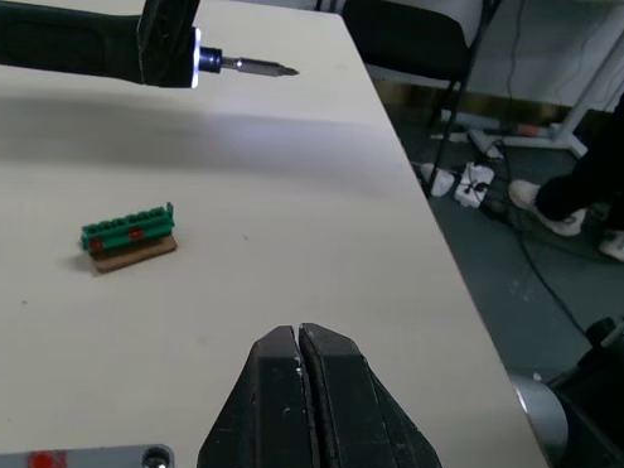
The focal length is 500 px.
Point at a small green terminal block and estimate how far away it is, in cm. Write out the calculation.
Location: (105, 236)
Edges: (81, 243), (173, 218)
Span in pixels = √((173 − 81)² + (243 − 218)²) = 95 px
Actual span ≈ 4.6 cm
Depth = focal length × actual span ÷ span in pixels = 500 × 4.6 ÷ 95 = 24.2 cm
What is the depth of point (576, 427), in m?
0.329
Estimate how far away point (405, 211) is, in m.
0.305
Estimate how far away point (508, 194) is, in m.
1.524
